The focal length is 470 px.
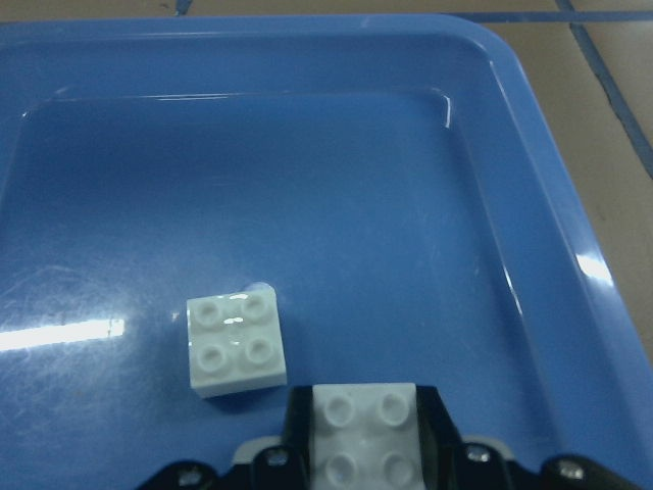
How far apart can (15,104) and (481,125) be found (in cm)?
22.6

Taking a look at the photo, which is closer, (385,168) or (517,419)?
(517,419)

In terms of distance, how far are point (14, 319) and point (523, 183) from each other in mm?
214

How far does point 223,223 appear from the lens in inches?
8.40

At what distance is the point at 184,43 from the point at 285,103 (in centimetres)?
5.6

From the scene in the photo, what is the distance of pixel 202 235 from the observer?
210 millimetres

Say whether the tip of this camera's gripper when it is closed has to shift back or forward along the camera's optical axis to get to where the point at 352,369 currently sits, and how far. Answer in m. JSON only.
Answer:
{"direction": "forward", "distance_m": 0.025}

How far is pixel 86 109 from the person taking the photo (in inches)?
9.41

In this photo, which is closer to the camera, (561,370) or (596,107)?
(561,370)

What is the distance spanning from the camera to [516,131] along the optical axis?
0.206 m

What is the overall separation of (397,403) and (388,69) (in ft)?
0.578

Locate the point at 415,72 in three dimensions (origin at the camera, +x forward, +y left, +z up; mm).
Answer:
(253, -46, 92)

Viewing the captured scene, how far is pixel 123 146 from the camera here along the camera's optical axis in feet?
0.755

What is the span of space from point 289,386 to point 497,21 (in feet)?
0.838

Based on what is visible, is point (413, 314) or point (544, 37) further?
point (544, 37)

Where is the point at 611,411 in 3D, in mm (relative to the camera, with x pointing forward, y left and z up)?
(155, -93, -55)

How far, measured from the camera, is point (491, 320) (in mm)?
198

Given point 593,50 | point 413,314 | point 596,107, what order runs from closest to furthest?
1. point 413,314
2. point 596,107
3. point 593,50

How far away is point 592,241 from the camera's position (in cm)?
17.7

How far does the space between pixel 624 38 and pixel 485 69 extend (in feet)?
0.446

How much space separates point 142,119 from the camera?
23.9 centimetres

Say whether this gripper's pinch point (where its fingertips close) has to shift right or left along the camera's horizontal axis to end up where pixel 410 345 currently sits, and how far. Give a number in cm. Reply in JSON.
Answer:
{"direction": "right", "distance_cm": 2.1}

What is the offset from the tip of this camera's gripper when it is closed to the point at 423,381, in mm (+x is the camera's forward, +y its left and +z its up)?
(25, -25, 5)

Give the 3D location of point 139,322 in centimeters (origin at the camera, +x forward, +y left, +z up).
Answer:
(19.0, 7.6, -3.1)

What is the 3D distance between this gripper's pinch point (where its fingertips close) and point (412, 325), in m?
0.049

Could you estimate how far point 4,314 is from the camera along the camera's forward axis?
0.616ft

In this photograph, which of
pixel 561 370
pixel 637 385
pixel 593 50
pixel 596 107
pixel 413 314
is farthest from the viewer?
pixel 593 50
